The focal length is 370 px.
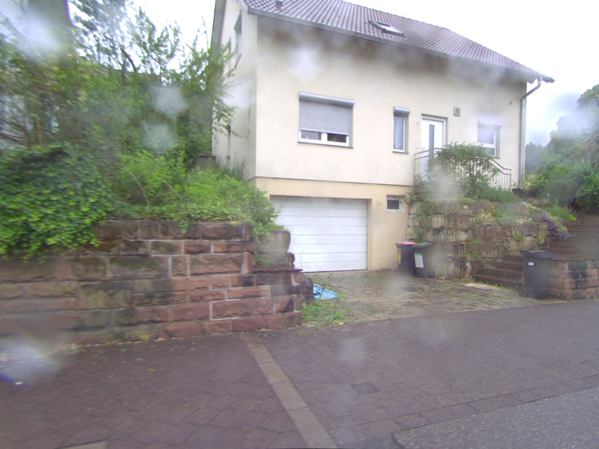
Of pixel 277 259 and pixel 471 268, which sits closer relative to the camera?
pixel 277 259

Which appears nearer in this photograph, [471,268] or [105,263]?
[105,263]

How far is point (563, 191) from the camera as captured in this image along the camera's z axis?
12191 mm

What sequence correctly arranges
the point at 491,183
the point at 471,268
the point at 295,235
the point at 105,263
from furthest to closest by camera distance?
the point at 491,183
the point at 295,235
the point at 471,268
the point at 105,263

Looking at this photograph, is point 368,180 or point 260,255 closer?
point 260,255

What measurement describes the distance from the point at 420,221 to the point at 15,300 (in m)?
9.73

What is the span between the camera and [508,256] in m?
9.41

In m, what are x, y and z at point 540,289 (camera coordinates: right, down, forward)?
(4.86, 1.26, 7.25)

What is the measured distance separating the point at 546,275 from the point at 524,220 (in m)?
3.10

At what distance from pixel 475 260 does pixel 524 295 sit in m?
2.06

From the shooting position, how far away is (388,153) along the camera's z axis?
11336mm

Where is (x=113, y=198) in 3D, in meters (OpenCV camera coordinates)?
(-2.40, -0.32, 4.88)

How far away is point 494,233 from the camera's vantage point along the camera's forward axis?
953cm

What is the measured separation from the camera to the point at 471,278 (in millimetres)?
9295

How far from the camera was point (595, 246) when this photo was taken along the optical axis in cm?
824

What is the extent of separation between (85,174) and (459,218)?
864cm

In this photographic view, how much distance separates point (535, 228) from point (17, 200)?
37.1 ft

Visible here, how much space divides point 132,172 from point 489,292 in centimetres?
737

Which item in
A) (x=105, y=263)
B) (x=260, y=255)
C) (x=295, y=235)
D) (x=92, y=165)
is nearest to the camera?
(x=105, y=263)

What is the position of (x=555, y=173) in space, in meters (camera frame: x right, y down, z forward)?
(8.66, -1.68, 12.17)

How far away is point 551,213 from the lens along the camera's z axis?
417 inches

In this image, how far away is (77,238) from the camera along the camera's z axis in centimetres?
422

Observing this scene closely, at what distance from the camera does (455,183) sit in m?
10.8
